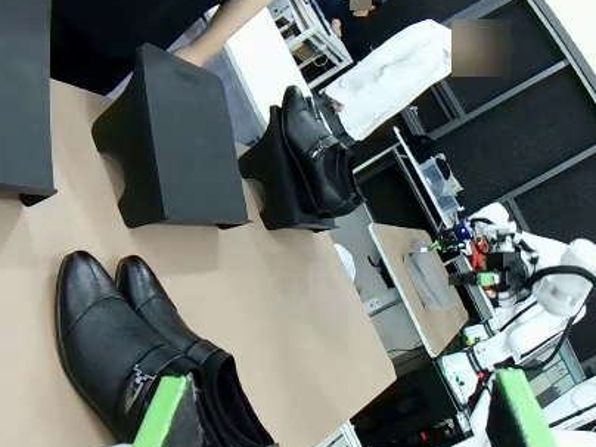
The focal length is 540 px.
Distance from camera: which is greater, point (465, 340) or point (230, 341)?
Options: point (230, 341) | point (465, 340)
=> point (465, 340)
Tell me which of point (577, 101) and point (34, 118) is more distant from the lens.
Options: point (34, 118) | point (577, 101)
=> point (577, 101)
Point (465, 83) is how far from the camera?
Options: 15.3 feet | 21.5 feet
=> 15.3 feet
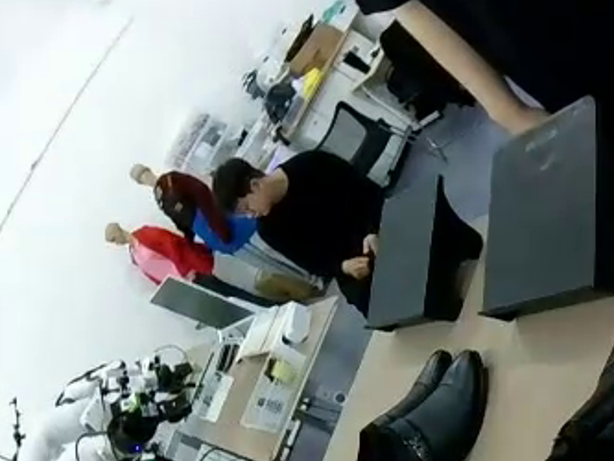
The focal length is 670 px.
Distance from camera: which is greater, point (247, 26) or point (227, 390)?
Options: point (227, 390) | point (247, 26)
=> point (247, 26)
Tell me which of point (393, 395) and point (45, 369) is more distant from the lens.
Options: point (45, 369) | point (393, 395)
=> point (45, 369)
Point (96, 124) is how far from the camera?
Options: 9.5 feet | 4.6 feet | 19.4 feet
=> 19.4 feet
